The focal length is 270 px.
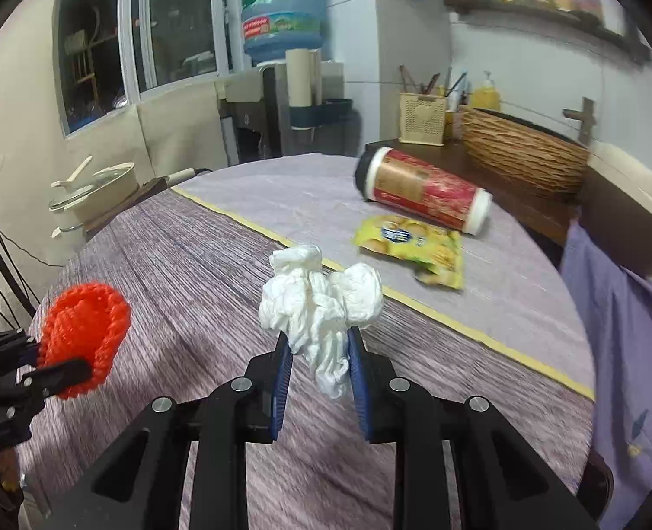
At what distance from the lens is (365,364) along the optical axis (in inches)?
3.52

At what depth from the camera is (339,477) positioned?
0.130 m

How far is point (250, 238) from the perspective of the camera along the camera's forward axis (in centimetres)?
33.5

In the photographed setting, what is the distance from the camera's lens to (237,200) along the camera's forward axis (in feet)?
1.378

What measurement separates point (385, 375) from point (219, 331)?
0.184 metres

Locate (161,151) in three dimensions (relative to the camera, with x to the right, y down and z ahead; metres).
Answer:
(-0.601, -0.419, 0.780)

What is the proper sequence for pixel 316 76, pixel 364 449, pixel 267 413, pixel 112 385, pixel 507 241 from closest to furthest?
pixel 267 413
pixel 364 449
pixel 112 385
pixel 507 241
pixel 316 76

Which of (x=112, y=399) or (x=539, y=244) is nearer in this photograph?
(x=112, y=399)

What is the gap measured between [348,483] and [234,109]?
1.027 metres

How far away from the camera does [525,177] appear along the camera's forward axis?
41.3 centimetres

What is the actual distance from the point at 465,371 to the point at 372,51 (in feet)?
2.615

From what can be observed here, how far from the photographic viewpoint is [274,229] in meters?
0.345

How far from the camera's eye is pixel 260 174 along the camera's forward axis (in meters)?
0.501

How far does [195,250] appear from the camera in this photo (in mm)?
321

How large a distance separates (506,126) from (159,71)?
1.098 m

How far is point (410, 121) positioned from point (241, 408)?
2.644 ft

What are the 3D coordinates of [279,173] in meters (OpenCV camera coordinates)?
(-0.090, -0.181, 0.497)

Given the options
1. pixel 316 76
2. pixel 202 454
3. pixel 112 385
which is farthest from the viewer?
pixel 316 76

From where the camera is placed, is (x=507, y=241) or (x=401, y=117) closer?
(x=507, y=241)

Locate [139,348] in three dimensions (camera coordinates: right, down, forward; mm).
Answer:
(-182, 82, 204)

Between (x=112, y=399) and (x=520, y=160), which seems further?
(x=520, y=160)

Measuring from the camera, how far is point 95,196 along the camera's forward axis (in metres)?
0.430
